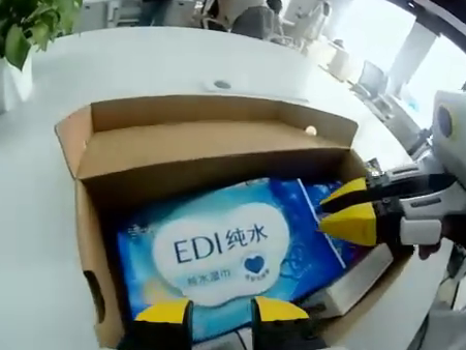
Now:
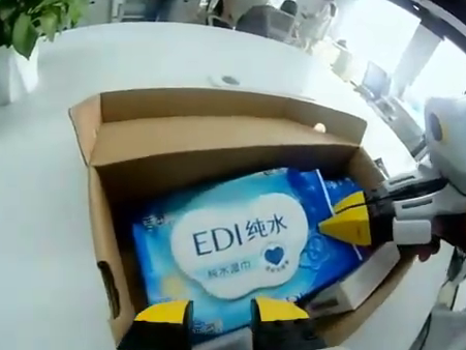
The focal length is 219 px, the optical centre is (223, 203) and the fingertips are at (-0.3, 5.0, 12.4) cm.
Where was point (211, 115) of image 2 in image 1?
[201, 122]
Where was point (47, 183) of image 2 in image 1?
[39, 193]
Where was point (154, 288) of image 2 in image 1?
[136, 295]
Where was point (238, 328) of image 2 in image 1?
[222, 334]
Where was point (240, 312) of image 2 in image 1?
[222, 318]
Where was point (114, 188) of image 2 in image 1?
[101, 199]
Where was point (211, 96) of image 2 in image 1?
[201, 103]
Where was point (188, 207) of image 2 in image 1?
[170, 217]
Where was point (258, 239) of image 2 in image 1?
[238, 248]
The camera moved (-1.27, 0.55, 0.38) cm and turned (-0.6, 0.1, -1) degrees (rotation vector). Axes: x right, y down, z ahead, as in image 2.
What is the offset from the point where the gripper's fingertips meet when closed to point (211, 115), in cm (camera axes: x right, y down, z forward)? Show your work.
Match in image 1: (201, 122)
Lens distortion: small
Corrected for the turn = (201, 122) rotated by (0.6, -0.1, 1) degrees = (202, 119)
Disparity in x = 202 - 211 = -9 px, too small to triangulate
Depth ≈ 28.9 cm
Right of the camera ≈ -1.7 cm
Down from the camera ≈ -12.3 cm
Offset = (right, down, depth) - fingertips = (-1.7, -12.3, 28.9) - (-0.3, 5.0, 12.4) = (-1.4, -17.3, 16.5) cm
Between the fingers? no
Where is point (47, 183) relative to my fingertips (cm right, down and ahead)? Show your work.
Match in image 1: (39, 193)
Lens distortion: too large to triangulate
Depth ≈ 18.8 cm
Right of the camera ≈ -20.1 cm
Down from the camera ≈ -2.2 cm
Offset = (right, down, depth) - fingertips = (-20.1, -2.2, 18.8) - (-0.3, 5.0, 12.4) = (-19.8, -7.2, 6.4) cm
Between the fingers? no
